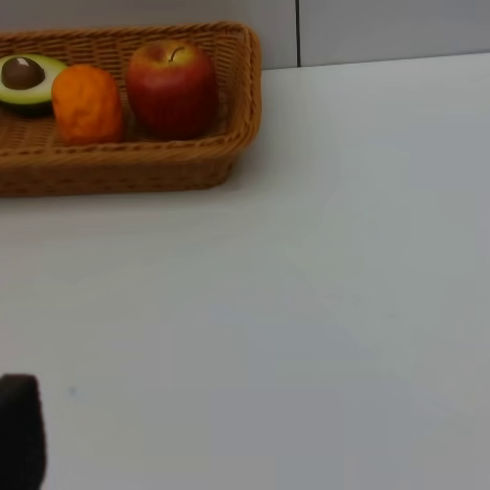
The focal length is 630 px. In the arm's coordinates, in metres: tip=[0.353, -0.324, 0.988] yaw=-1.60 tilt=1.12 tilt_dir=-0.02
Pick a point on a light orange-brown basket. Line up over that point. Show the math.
Light orange-brown basket: at (100, 171)
Going straight down, the gripper lands: below the image
Error right in the image ~ -0.150 m
Error up in the image ~ 0.333 m
Image right, in the arm's axes = (cos(yaw), sin(yaw)) = (cos(-1.60), sin(-1.60)) = (-0.029, -1.000)
Image up, in the arm's axes = (-sin(yaw), cos(yaw)) = (1.000, -0.029)
Move = error right * image right + error up * image up = -0.150 * (-0.029, -1.000) + 0.333 * (1.000, -0.029) = (0.337, 0.140) m
Target = tip + move = (0.353, -0.324) + (0.337, 0.140) = (0.690, -0.184) m
Length of the move = sqrt(0.337**2 + 0.140**2) = 0.365 m
Lined up before moving (within 0.02 m)? 0.365 >= 0.02, so no
